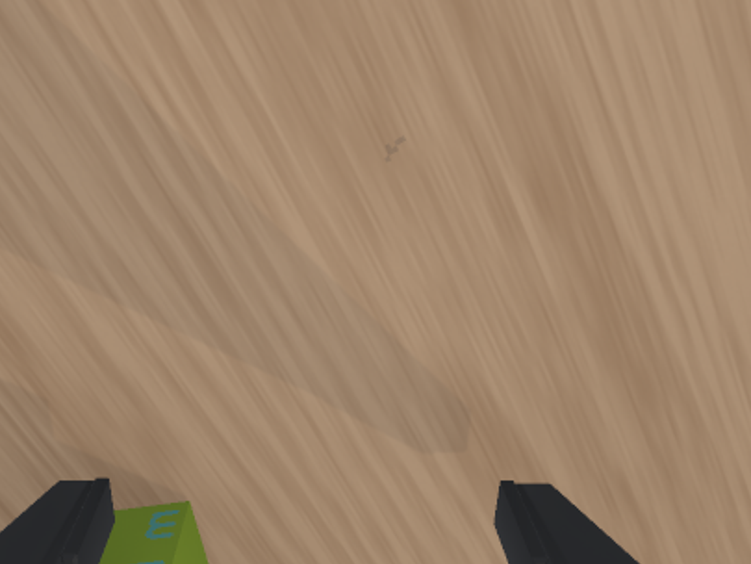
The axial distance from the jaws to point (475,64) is 1.1 cm.
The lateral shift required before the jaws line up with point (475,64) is 2.3 cm right.
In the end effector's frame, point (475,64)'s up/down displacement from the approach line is 6.3 cm up.
